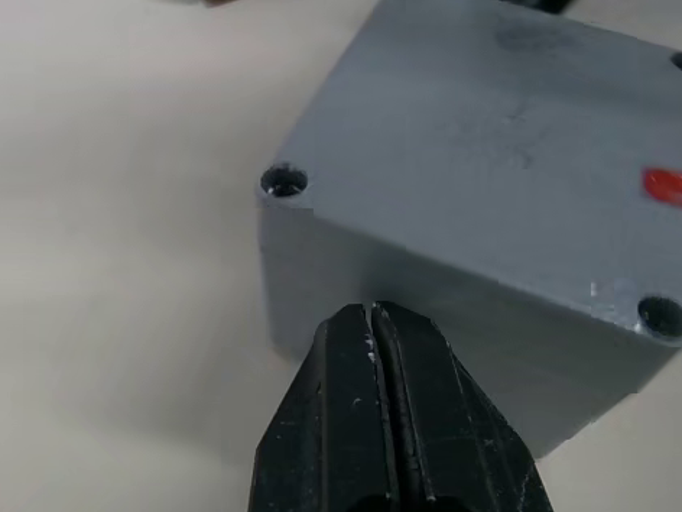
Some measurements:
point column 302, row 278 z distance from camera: 101 millimetres.
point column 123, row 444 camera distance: 125 millimetres.
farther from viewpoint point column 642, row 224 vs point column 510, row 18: Point column 510, row 18.
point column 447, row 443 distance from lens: 63 millimetres.
